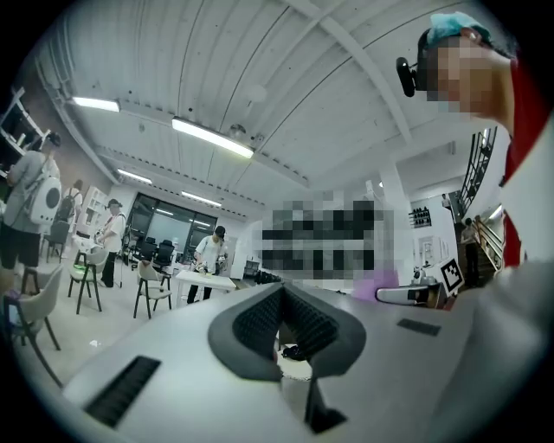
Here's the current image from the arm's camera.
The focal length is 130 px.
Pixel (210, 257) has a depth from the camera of 2.1 m.
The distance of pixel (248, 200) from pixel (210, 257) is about 2.3 m.
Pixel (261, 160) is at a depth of 2.1 m.
